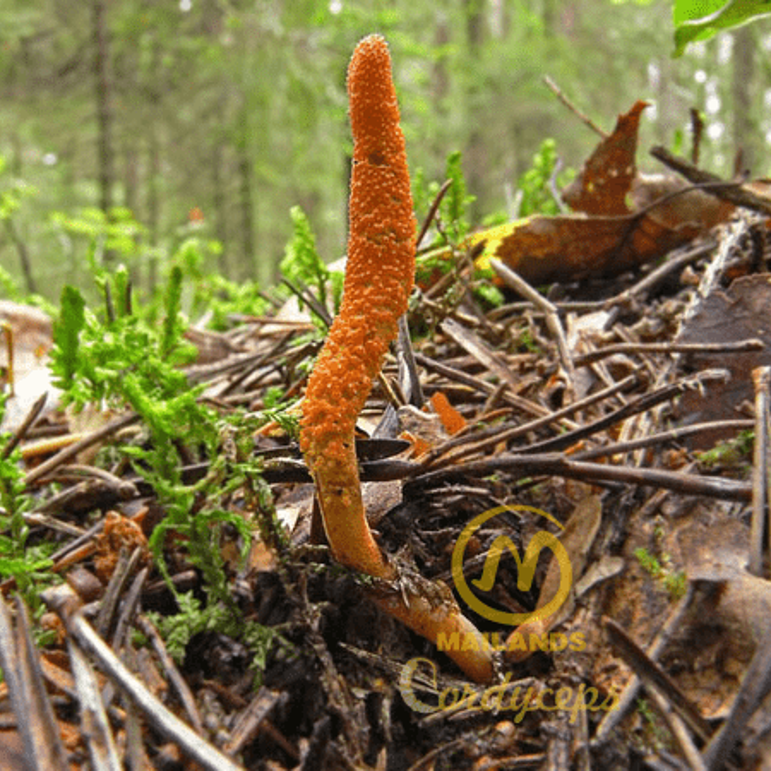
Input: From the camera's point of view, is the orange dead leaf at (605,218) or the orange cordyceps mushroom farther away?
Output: orange dead leaf
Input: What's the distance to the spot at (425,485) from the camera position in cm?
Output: 6.9
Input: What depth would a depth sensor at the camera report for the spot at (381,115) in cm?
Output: 5.8
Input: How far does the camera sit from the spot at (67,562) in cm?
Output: 7.3
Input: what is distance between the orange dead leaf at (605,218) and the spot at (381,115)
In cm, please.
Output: 5.0
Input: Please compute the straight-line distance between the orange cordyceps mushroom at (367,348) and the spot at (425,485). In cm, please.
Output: 1.5
